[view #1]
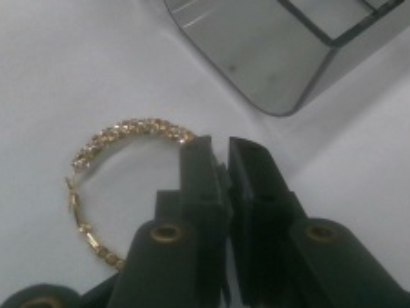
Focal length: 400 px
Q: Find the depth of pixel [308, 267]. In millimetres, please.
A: 64
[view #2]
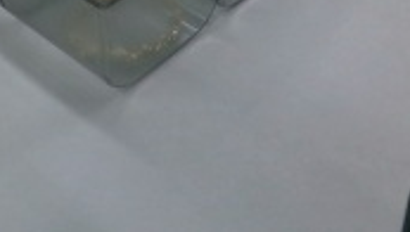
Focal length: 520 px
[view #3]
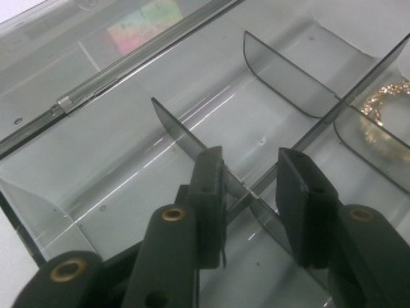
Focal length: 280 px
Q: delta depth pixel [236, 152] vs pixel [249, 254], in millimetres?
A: 21
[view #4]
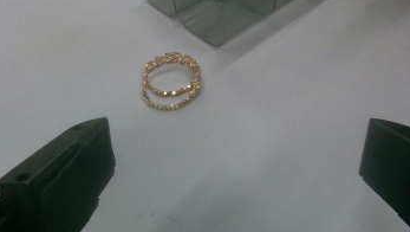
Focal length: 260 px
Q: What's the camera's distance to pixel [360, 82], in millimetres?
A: 178
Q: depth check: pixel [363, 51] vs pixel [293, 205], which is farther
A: pixel [363, 51]
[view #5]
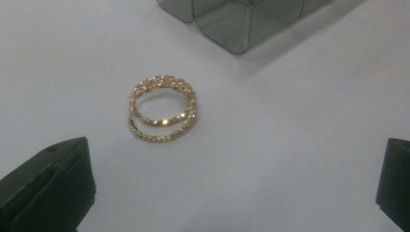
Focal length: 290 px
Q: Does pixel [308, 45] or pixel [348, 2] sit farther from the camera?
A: pixel [348, 2]
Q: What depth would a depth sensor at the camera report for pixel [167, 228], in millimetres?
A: 138
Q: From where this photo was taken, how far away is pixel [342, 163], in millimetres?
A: 160
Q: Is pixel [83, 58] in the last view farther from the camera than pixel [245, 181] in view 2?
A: Yes.
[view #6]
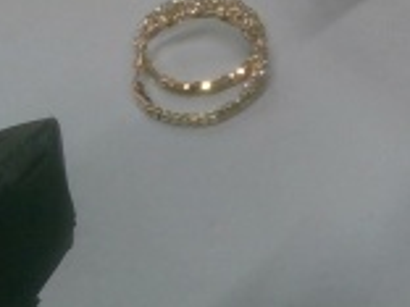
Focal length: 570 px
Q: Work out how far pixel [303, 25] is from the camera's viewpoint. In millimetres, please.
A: 186
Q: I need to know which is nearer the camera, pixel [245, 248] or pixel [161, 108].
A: pixel [245, 248]
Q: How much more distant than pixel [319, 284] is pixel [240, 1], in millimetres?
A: 54
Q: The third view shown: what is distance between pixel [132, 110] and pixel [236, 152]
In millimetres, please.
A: 59
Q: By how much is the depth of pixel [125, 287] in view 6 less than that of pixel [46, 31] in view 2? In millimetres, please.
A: 49
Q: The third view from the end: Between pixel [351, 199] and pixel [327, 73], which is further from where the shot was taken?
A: pixel [327, 73]
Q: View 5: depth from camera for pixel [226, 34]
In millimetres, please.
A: 226
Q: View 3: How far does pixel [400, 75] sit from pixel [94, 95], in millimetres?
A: 159
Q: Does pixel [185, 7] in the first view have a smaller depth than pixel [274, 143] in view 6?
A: Yes.
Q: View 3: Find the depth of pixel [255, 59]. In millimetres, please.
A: 145
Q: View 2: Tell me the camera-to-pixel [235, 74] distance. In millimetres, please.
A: 202
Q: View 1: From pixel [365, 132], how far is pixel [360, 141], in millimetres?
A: 4
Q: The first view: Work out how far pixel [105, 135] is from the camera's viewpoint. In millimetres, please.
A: 113
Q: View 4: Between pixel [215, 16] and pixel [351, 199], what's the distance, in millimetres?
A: 142
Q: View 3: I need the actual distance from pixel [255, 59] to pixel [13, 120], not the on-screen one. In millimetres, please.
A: 131
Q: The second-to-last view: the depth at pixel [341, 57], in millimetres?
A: 219
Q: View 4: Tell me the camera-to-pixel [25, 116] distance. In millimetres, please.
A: 180
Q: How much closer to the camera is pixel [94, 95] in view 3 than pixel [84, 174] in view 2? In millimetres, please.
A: 66
